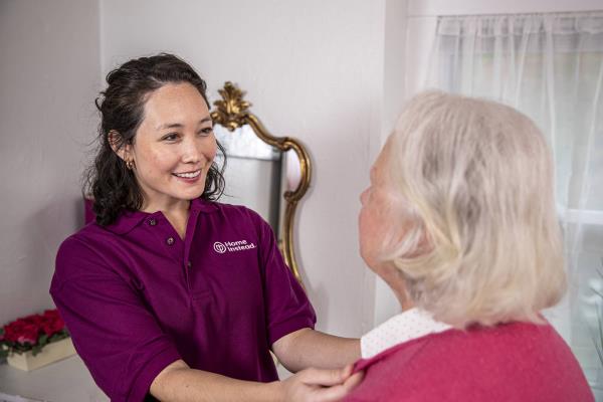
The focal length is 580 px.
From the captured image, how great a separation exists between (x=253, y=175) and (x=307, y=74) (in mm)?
425

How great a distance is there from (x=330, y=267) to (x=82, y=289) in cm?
108

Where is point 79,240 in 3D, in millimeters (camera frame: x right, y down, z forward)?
(-490, 88, 1274)

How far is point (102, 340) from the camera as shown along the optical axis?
1178 mm

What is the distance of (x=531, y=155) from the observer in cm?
80

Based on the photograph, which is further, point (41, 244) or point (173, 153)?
point (41, 244)

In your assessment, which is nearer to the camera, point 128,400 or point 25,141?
point 128,400

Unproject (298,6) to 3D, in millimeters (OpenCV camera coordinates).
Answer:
(-9, -697, 2068)

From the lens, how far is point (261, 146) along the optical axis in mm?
2150

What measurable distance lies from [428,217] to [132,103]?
80 centimetres

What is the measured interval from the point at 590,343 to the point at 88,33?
2288mm

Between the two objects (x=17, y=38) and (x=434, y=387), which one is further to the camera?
(x=17, y=38)

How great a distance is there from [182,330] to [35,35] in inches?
57.1

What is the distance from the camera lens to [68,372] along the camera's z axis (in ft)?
6.77

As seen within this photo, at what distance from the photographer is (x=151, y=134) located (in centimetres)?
130

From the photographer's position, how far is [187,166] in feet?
4.34

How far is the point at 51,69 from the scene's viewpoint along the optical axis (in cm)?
223

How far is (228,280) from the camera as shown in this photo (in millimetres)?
1368

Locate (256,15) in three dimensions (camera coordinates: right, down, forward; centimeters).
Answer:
(-17, -69, 214)

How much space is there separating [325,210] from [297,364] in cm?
82

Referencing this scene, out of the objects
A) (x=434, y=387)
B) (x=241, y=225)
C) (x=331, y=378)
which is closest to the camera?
(x=434, y=387)

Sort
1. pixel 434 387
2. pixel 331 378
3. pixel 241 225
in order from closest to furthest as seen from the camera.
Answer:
pixel 434 387 < pixel 331 378 < pixel 241 225

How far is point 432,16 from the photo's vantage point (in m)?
2.16
